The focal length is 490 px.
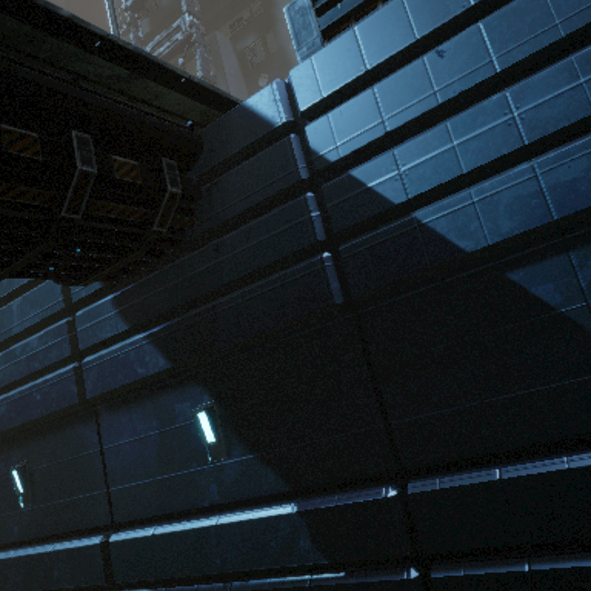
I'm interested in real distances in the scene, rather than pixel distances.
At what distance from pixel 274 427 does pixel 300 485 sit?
897mm

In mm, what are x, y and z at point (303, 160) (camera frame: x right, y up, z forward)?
(154, 1961, 7075)

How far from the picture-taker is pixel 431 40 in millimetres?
5902

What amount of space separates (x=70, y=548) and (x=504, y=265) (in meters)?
9.44

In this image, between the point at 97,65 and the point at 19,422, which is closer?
the point at 97,65

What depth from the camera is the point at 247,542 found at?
24.6 feet

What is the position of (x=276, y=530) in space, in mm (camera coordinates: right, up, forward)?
(-215, -3266, 7187)

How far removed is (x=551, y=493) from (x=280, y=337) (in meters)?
4.07

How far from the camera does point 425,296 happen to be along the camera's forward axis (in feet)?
19.9

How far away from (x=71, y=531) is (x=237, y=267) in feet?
22.9

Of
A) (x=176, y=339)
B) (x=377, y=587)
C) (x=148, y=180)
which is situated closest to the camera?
(x=377, y=587)

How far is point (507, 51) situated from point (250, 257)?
4449 mm

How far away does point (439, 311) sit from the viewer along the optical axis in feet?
19.6

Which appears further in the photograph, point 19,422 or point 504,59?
point 19,422

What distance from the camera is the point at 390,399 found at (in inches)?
251

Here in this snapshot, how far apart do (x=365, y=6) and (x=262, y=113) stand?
86.7 inches

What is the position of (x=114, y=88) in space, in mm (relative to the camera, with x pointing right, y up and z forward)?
(-2505, 2948, 7231)

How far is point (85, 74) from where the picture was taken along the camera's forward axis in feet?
22.5

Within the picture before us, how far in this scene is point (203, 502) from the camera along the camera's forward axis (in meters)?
8.34

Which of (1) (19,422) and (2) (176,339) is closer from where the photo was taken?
(2) (176,339)

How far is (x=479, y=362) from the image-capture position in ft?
18.6

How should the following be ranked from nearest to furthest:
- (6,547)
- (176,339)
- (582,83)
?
(582,83), (176,339), (6,547)

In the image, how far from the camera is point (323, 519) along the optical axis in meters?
6.71
